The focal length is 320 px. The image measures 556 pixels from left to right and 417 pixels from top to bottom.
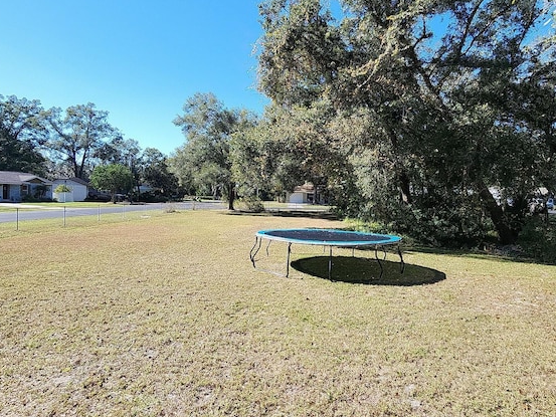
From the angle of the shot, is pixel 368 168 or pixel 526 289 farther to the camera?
pixel 368 168

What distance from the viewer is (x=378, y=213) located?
1133 cm

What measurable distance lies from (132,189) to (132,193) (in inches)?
76.4

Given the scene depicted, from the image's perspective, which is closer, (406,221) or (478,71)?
(478,71)

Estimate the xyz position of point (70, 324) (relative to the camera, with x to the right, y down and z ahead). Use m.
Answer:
(-2.32, 1.29, 3.76)

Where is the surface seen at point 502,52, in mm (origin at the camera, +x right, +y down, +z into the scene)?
(6397, -4448, 8805)

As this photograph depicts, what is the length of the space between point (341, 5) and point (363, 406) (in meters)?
9.67

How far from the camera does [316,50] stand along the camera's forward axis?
8902 mm

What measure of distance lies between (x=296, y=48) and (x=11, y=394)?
894 centimetres

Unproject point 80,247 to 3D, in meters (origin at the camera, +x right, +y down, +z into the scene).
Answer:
(-5.08, 1.00, 8.58)

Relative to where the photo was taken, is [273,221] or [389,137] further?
[273,221]

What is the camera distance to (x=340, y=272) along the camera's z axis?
21.3ft

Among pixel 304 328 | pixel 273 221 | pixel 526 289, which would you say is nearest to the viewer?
pixel 304 328

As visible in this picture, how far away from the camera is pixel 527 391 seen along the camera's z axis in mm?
2490

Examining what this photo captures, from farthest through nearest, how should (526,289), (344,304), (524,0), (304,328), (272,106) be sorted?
(272,106) → (524,0) → (526,289) → (344,304) → (304,328)

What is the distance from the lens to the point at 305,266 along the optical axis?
6980 mm

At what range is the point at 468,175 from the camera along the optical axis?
8898mm

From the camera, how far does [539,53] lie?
849 cm

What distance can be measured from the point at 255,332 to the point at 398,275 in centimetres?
374

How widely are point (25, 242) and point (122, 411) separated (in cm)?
899

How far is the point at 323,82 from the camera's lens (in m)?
10.4

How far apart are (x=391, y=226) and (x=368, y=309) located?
7477mm

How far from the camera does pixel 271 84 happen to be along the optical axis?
10.0 m
